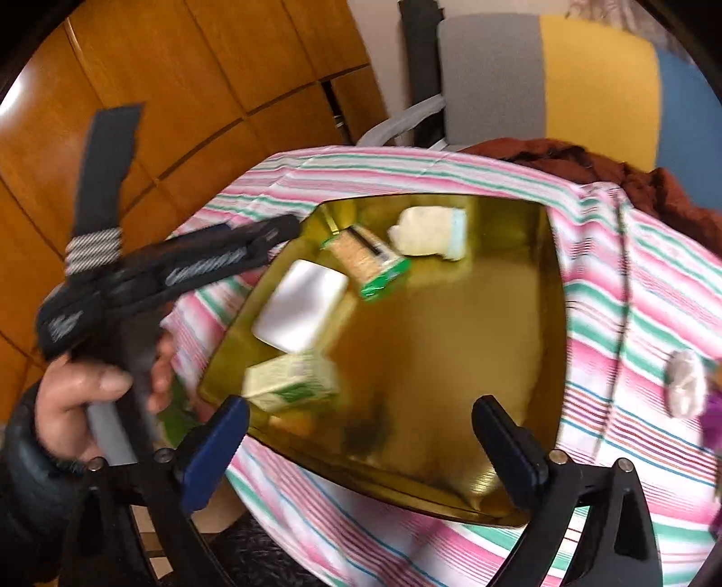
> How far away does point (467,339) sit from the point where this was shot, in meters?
0.226 m.
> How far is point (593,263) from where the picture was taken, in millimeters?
212 mm.
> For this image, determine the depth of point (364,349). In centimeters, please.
25.3 cm.
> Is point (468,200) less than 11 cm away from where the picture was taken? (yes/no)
No.
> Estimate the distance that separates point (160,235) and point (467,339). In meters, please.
0.907 m.
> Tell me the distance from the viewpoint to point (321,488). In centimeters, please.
18.6 cm.
